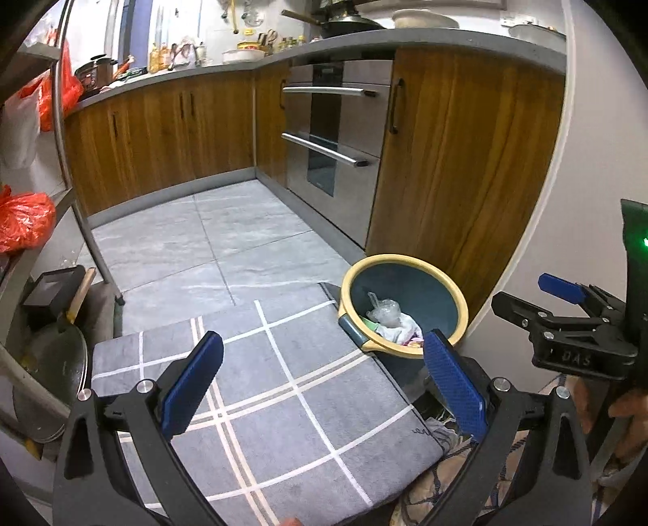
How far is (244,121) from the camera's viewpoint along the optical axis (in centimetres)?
129.6

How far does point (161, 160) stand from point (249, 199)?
60.7cm

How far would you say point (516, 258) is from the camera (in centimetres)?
30.2

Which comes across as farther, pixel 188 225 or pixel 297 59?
pixel 188 225

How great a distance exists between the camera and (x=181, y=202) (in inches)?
51.71

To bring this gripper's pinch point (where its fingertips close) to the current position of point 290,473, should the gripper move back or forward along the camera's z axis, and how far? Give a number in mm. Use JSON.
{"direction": "forward", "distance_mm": 108}

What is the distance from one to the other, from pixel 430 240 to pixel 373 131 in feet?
1.112

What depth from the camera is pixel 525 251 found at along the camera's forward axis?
0.929 feet

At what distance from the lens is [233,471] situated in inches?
9.04

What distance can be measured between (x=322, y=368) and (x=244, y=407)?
0.138 meters

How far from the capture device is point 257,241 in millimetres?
1032

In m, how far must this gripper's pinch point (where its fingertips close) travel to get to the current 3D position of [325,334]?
0.303

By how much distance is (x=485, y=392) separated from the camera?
0.064m

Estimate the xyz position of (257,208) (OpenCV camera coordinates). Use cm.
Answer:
(-33.6, -30.1, 126.6)

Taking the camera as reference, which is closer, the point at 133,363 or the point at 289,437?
the point at 289,437

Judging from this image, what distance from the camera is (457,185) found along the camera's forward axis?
462 mm

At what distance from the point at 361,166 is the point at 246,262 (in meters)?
0.546

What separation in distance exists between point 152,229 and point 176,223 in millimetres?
143

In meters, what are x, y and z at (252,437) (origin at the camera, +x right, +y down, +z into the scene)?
(-0.095, 0.239, 0.275)

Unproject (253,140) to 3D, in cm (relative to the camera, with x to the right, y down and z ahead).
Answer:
(-43.1, -79.8, 140.5)

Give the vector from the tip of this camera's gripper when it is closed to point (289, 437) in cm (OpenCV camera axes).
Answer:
(-4.3, 20.2, 15.2)

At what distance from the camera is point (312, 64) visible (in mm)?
698

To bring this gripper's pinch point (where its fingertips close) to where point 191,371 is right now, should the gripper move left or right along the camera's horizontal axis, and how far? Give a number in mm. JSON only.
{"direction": "left", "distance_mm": 49}

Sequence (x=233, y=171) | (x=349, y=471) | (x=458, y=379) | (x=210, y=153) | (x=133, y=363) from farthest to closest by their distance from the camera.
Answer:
(x=233, y=171) → (x=210, y=153) → (x=133, y=363) → (x=349, y=471) → (x=458, y=379)

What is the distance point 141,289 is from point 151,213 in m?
0.679

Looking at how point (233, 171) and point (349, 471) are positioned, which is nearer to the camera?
point (349, 471)

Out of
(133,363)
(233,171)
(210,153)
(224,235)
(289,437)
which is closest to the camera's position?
(289,437)
